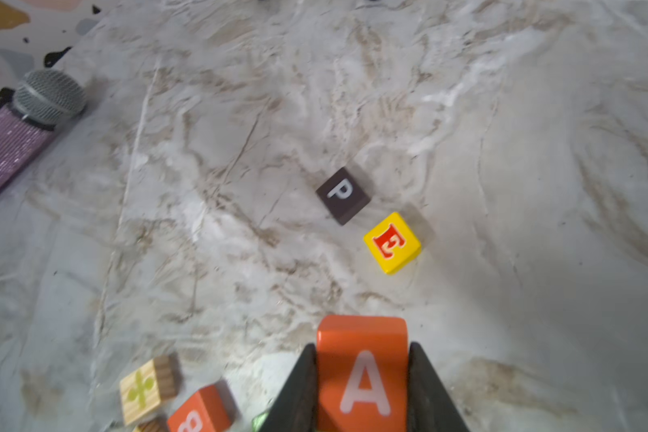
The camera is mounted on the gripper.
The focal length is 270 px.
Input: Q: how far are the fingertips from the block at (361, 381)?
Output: roughly 1.1 cm
